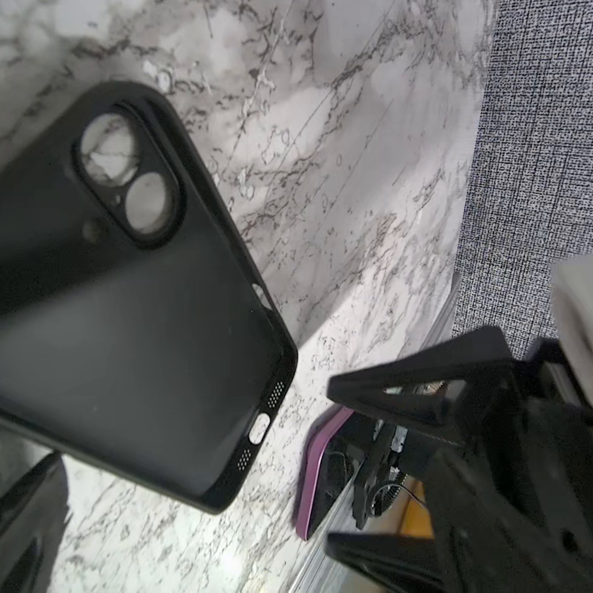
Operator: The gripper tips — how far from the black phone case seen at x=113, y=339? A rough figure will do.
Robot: Around 0.05m, I'd say.
